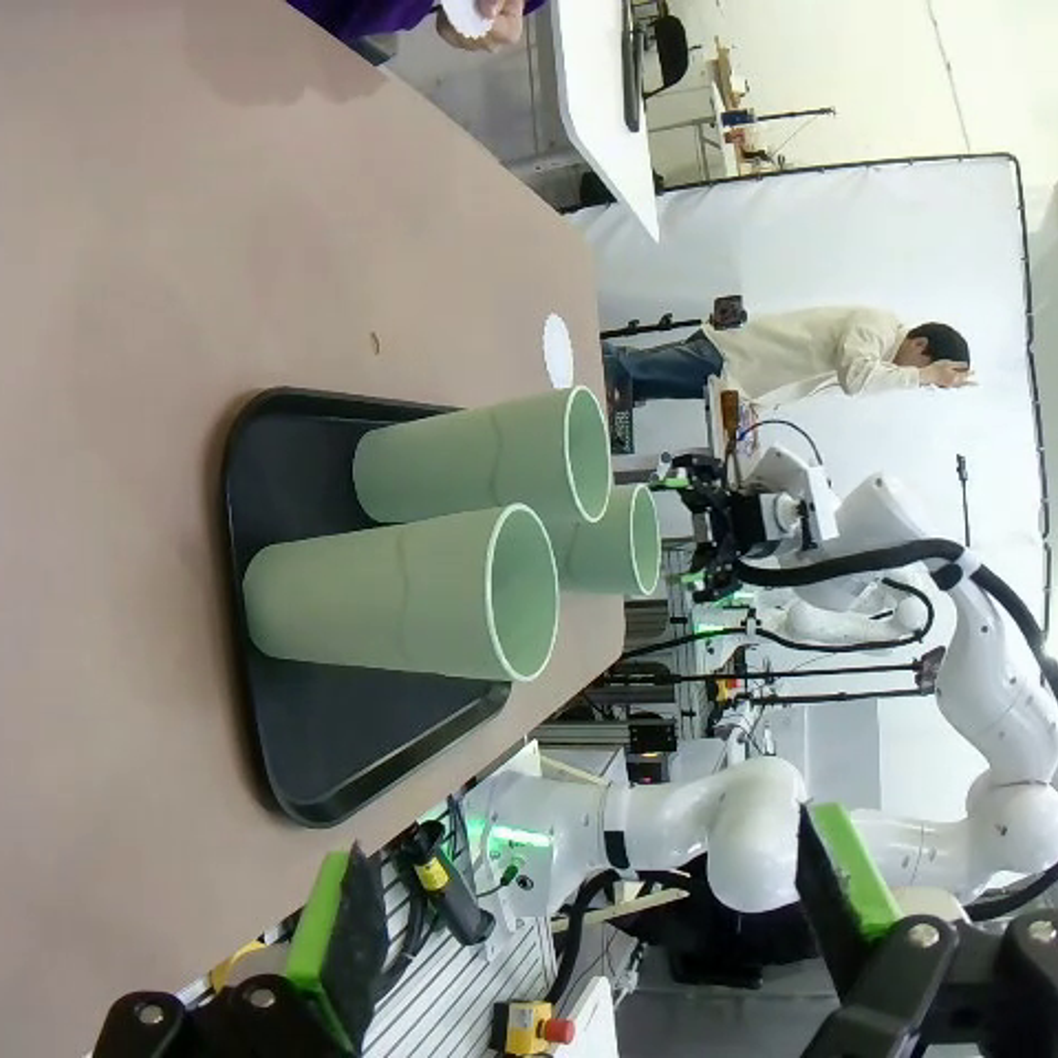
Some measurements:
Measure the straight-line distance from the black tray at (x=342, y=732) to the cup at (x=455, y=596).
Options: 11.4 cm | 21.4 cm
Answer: 21.4 cm
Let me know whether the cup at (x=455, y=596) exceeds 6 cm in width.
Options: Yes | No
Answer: Yes
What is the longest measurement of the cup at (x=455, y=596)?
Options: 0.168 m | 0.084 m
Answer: 0.168 m
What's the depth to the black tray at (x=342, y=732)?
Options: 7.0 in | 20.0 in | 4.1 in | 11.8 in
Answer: 20.0 in
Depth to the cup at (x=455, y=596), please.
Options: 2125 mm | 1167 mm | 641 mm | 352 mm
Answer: 352 mm
